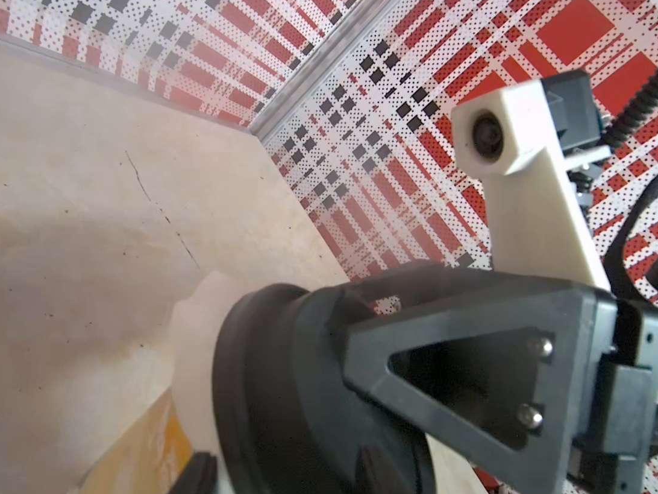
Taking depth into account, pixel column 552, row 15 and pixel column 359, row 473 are 76.0 cm apart.
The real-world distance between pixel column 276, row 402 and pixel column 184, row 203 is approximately 39.1 cm.
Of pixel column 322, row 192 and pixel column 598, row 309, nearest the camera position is pixel column 598, row 309.
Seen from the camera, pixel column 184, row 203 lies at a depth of 45.0 cm.
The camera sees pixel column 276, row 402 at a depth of 10.1 cm.
